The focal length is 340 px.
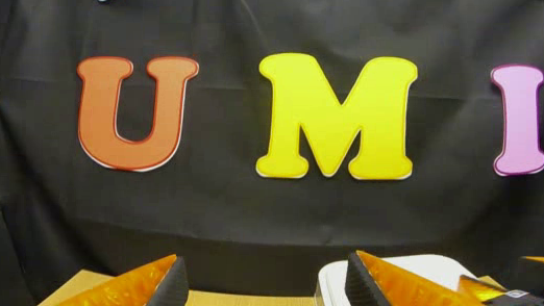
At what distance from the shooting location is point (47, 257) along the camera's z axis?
640 millimetres

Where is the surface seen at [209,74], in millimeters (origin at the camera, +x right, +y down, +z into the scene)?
(-125, -176, 632)

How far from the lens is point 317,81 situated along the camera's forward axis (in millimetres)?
619

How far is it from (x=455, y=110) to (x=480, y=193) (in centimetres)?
21.0

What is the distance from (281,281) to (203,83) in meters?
0.49

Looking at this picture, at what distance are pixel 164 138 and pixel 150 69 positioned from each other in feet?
0.56

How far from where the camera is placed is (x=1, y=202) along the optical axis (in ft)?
1.82

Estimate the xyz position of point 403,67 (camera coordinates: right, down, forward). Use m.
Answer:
(0.268, -0.192, 0.609)

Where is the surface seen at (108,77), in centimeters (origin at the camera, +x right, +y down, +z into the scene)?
(-35.0, -17.5, 62.6)

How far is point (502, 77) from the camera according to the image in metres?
0.58

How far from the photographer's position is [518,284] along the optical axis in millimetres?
572

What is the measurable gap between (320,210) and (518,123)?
1.582 ft

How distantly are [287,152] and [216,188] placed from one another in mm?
159

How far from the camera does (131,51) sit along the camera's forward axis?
0.64m

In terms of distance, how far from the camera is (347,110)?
2.025 feet

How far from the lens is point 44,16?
58.3 centimetres

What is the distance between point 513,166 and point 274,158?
1.695 feet

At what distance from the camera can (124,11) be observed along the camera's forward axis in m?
0.63
